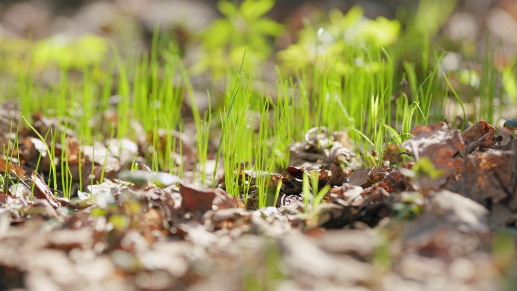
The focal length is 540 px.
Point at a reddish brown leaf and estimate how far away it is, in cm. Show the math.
Pixel: (485, 176)
Edge pixels: (453, 191), (514, 158)
Size in the image = √((514 − 453)² + (191 − 158)²) = 69 px
Physical size ≈ 3.5 cm
Depth = focal length × physical size ÷ size in the image = 540 × 3.5 ÷ 69 = 27.4 cm
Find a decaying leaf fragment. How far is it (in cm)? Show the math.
Pixel: (436, 145)
Edge pixels: (404, 141), (459, 151)
Size in the image = √((459 − 404)² + (151 − 141)²) = 56 px
Physical size ≈ 2.9 cm
Depth = focal length × physical size ÷ size in the image = 540 × 2.9 ÷ 56 = 28.0 cm
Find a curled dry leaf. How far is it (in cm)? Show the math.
Pixel: (319, 150)
Edge pixels: (291, 150), (354, 154)
Size in the image = √((354 − 291)² + (154 − 150)²) = 63 px
Physical size ≈ 4.5 cm
Depth = focal length × physical size ÷ size in the image = 540 × 4.5 ÷ 63 = 38.6 cm
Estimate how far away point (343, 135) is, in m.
0.38
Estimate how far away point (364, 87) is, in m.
0.39
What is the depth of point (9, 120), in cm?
41.8
